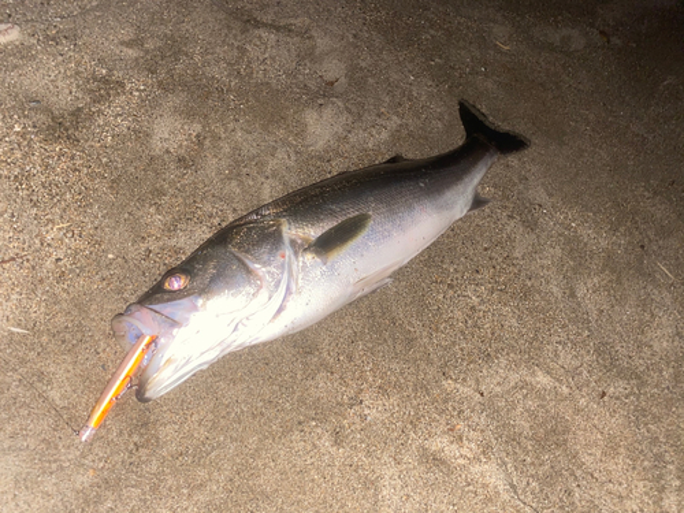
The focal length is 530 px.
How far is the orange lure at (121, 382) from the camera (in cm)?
50.2
